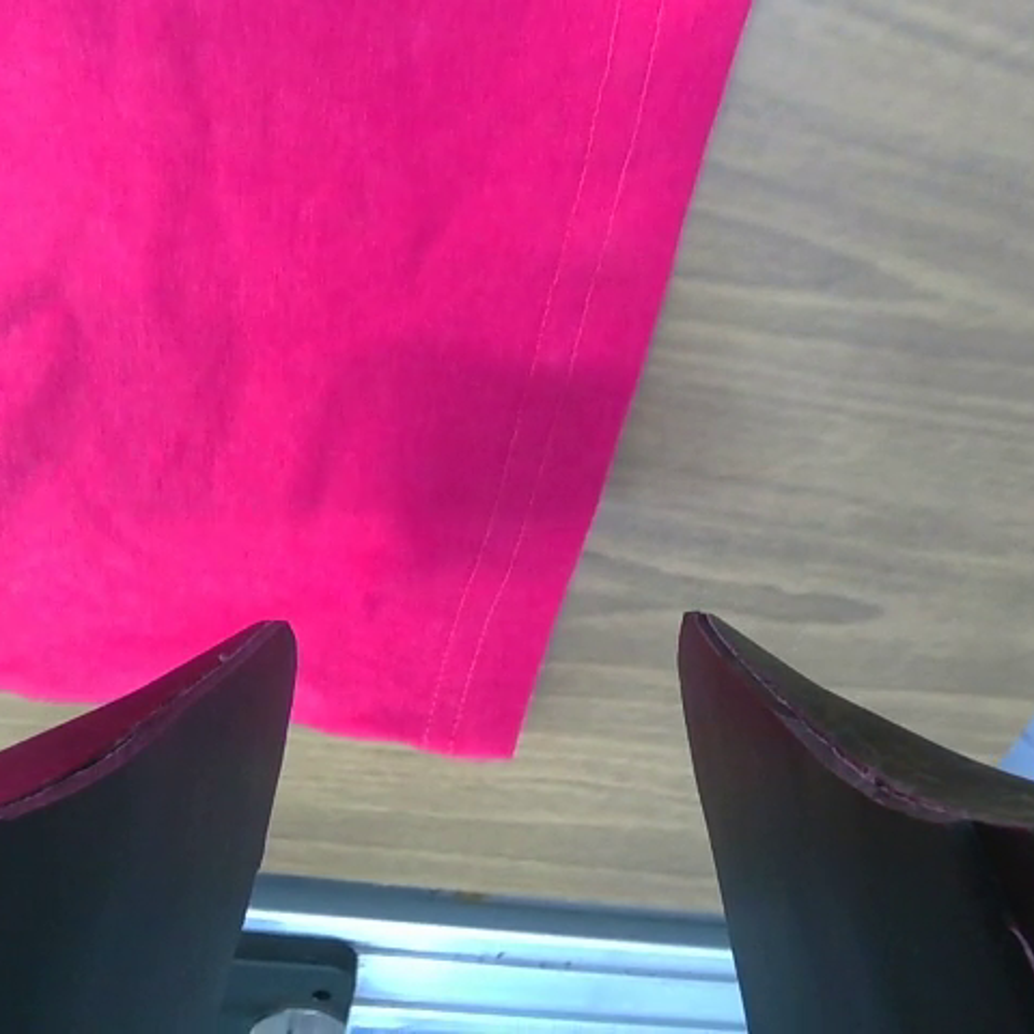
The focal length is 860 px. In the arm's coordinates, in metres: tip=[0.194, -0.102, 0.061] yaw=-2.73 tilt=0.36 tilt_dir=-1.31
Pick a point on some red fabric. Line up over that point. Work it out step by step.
Red fabric: at (235, 313)
Going straight down, the gripper lands at: (479, 519)
Error right in the image ≈ -0.043 m
Error up in the image ≈ 0.048 m
Image right, in the arm's axes = (cos(yaw), sin(yaw)) = (cos(-2.73), sin(-2.73)) = (-0.916, -0.400)
Image up, in the arm's axes = (-sin(yaw), cos(yaw)) = (0.400, -0.916)
Move = error right * image right + error up * image up = -0.043 * (-0.916, -0.400) + 0.048 * (0.400, -0.916) = (0.059, -0.027) m
New position = tip + move = (0.194, -0.102) + (0.059, -0.027) = (0.253, -0.129) m
Distance to move = sqrt(0.059^2 + (-0.027)^2) = 0.065 m
Lined up before the move (within 0.02 m)? 0.065 >= 0.02, so no
